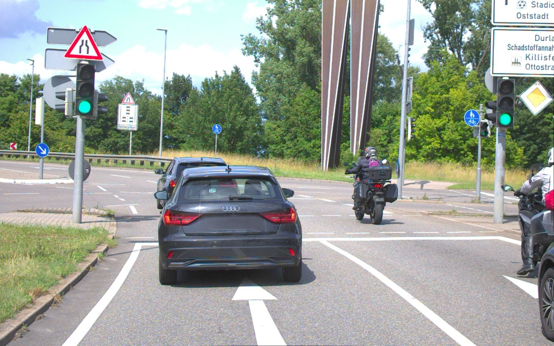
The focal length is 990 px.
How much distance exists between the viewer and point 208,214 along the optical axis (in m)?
11.2

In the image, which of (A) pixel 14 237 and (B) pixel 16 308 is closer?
(B) pixel 16 308

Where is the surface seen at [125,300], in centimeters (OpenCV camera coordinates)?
(-162, 141, 1072)

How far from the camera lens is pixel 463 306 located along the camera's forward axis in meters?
10.2

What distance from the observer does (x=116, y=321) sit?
941cm

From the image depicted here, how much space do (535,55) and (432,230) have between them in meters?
5.27

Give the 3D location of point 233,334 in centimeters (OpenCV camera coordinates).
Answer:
(-36, 144, 865)

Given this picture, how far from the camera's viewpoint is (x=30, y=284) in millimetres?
10828

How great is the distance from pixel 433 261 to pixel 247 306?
4906 mm

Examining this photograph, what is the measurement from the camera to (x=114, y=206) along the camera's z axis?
27.3 m

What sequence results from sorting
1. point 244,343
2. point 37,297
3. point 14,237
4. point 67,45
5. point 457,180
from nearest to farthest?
point 244,343 → point 37,297 → point 14,237 → point 67,45 → point 457,180

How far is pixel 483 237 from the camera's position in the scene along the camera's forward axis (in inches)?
724

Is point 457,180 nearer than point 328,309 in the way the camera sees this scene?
No

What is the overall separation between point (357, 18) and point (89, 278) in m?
53.3

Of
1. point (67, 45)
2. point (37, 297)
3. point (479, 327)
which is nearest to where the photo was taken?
point (479, 327)

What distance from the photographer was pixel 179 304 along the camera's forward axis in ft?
34.4

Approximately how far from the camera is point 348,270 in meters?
13.2

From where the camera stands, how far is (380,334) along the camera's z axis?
8624 millimetres

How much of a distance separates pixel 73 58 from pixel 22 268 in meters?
9.80

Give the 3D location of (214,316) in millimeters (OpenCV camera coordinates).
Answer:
(-586, 1410, 9552)

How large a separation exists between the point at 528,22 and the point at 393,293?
13.2m

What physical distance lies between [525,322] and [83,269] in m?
5.89

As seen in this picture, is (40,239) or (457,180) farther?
(457,180)
